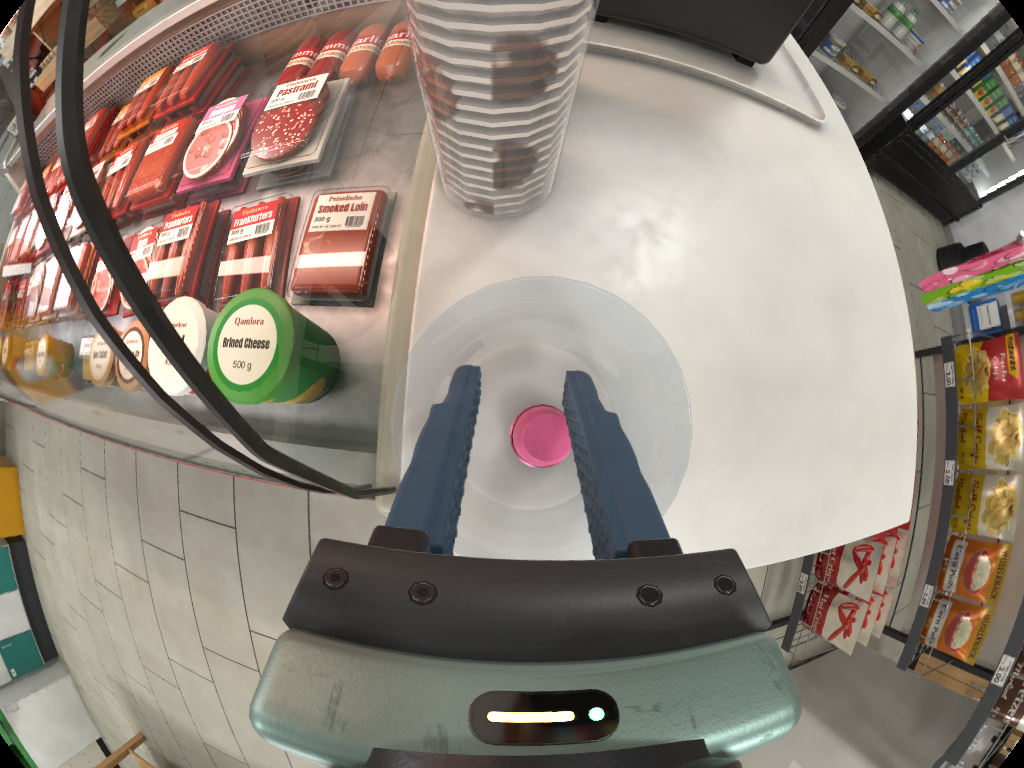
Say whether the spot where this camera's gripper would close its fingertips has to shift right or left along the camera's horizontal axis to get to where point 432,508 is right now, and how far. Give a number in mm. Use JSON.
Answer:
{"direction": "left", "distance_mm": 23}

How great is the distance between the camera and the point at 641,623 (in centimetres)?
4.7

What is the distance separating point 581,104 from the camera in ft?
0.787

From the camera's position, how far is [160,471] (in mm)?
930

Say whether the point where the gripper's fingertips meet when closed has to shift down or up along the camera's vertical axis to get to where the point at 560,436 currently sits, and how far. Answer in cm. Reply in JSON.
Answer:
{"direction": "down", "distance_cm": 2.6}

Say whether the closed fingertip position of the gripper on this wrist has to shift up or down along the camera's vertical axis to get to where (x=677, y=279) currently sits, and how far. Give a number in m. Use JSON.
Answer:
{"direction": "up", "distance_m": 0.070}

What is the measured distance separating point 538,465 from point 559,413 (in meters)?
0.033

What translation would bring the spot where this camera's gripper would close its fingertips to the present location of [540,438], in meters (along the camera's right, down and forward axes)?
(0.009, 0.027, 0.015)

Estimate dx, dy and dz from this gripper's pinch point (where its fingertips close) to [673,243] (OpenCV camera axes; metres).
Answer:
(0.106, -0.097, 0.060)

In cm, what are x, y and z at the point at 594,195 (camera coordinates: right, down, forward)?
(5.7, -12.9, 23.0)

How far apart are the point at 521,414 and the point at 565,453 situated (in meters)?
0.036

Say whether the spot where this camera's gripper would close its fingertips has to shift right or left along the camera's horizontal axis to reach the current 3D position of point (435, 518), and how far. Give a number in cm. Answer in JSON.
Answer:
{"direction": "left", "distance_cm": 2.2}

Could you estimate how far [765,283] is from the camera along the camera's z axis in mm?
229

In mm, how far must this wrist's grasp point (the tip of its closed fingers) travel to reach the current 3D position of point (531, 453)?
37

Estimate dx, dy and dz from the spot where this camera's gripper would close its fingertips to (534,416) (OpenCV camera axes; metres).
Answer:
(0.006, 0.016, 0.016)

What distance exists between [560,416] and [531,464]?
3.6cm

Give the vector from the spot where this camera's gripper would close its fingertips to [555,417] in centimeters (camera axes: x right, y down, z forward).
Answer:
(1.7, 1.6, 1.6)

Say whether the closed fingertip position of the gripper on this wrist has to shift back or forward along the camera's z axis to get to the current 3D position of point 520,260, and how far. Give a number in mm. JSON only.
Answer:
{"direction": "forward", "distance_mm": 54}

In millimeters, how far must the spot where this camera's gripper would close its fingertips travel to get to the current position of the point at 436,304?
85

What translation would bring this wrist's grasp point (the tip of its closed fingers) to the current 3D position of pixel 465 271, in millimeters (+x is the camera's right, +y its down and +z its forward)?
(-33, -69, 53)
